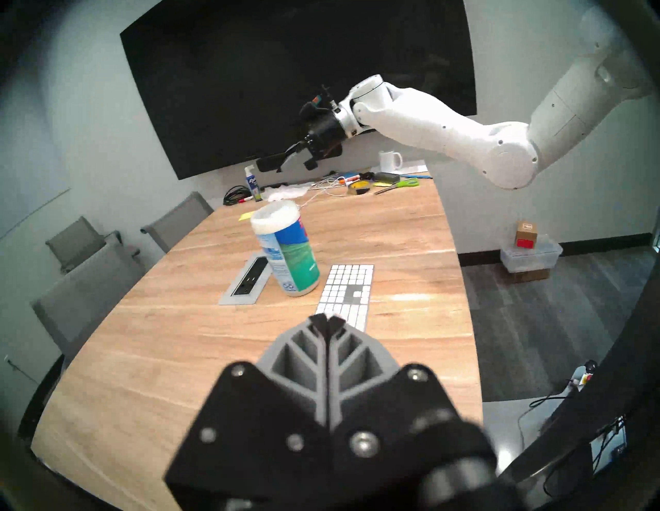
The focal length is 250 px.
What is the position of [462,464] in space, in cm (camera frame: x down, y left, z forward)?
(4.4, -2.8, 4.3)

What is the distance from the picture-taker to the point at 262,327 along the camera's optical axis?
1.822 ft

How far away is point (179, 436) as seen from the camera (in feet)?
1.22

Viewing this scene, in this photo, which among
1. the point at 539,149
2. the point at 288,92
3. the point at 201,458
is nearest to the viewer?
the point at 201,458

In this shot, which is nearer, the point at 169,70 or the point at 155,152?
the point at 169,70

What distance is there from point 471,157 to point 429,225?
322mm

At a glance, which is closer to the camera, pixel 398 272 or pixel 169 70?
pixel 398 272

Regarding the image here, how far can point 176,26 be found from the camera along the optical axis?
3.081ft

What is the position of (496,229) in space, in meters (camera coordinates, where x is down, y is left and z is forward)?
(-0.145, -1.023, 1.434)

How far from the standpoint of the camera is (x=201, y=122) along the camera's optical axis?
4.016 ft

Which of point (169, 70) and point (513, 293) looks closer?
point (169, 70)

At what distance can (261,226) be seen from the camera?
1.683 feet

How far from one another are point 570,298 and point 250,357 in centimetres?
166.6

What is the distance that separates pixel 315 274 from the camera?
0.61 m

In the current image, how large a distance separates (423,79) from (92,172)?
2.45 meters

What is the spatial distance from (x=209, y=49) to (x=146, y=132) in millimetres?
772

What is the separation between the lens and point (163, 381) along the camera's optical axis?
1.585 feet

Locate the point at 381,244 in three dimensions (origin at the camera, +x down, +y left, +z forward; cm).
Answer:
(-2.6, -15.5, 71.3)

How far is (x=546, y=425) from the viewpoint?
688 mm

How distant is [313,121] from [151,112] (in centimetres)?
129.2

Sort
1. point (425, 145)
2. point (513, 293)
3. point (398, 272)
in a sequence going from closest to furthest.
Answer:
point (425, 145), point (398, 272), point (513, 293)

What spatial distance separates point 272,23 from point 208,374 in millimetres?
1298

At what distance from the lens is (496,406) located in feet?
2.70
